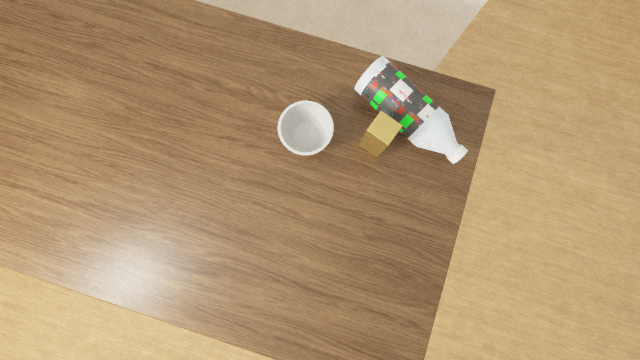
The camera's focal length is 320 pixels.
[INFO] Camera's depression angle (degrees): 84
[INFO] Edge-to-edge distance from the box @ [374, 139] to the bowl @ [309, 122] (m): 0.046
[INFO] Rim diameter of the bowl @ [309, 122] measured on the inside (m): 0.079
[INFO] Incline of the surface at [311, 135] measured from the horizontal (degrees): 0
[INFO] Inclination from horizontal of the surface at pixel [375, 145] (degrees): 90
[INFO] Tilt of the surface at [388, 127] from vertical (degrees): 90
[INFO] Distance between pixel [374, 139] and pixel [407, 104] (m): 0.078
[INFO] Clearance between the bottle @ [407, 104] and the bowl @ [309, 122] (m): 0.062
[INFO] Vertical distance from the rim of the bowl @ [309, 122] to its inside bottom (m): 0.043
